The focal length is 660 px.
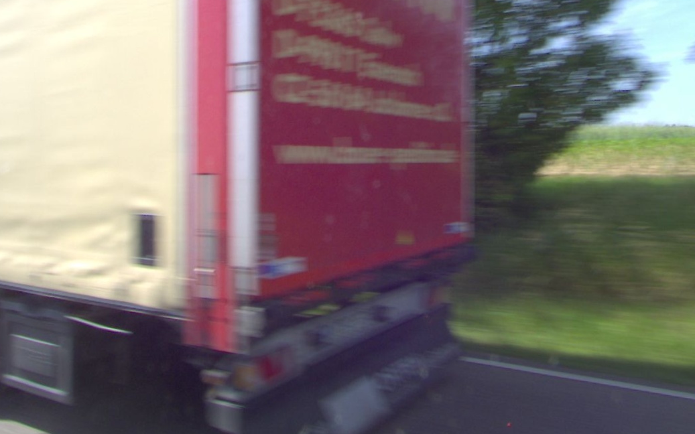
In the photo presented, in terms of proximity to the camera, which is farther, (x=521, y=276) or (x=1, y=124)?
(x=521, y=276)

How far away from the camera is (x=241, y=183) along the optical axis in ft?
8.80

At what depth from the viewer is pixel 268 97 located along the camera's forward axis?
8.47 feet

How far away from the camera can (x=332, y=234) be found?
8.49 feet

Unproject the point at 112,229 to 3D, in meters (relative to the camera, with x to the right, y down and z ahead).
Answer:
(-1.12, 0.06, 3.10)

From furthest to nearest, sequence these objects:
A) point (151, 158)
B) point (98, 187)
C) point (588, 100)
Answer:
point (588, 100) > point (98, 187) > point (151, 158)

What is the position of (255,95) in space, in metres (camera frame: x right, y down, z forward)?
(-0.37, -0.47, 2.59)

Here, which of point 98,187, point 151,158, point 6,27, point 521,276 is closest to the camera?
point 151,158

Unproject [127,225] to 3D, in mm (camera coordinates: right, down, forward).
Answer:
(-1038, 38, 3055)

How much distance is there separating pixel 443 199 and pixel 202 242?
1.44m

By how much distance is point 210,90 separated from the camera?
2.74 m

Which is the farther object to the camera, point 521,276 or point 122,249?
point 521,276

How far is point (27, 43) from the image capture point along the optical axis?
3382 millimetres

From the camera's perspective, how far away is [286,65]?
2.54 m

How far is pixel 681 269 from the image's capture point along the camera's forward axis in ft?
22.2

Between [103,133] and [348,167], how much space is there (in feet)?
4.23

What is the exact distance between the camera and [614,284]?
7.17m

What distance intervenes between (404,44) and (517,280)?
486cm

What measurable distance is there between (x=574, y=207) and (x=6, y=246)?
6.96 meters

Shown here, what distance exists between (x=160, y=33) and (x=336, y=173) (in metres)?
1.05

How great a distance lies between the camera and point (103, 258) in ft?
10.3

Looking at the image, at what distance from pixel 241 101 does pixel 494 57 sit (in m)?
2.28

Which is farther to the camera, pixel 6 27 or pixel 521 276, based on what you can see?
pixel 521 276
